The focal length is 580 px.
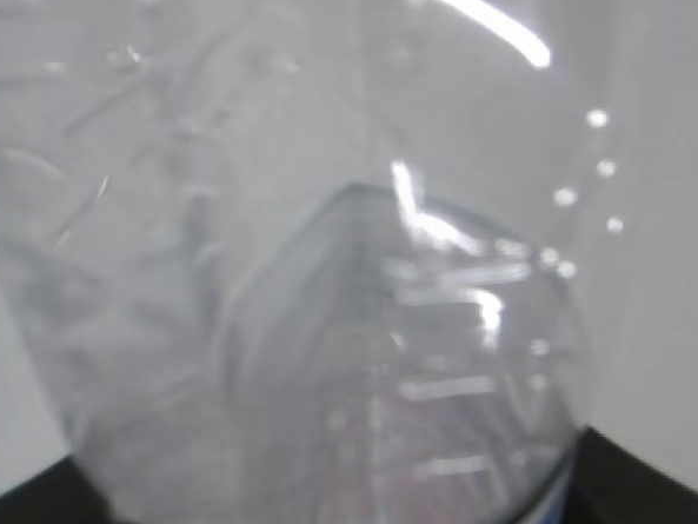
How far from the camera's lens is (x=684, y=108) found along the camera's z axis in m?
0.255

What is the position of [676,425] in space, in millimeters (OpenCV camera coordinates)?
(123, 61, 220)

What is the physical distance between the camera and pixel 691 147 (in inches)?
9.79

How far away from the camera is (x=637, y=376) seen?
0.747ft

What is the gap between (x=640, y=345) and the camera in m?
0.231

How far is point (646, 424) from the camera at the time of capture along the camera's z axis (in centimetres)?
22.3

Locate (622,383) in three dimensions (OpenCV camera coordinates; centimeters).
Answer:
(10.6, 4.7, 22.8)

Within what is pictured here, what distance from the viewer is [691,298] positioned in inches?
9.14

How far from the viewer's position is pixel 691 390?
223mm

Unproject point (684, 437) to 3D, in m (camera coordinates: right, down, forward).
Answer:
(0.125, 0.065, 0.219)

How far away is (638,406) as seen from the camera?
8.85 inches

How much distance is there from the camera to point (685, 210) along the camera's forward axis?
241mm
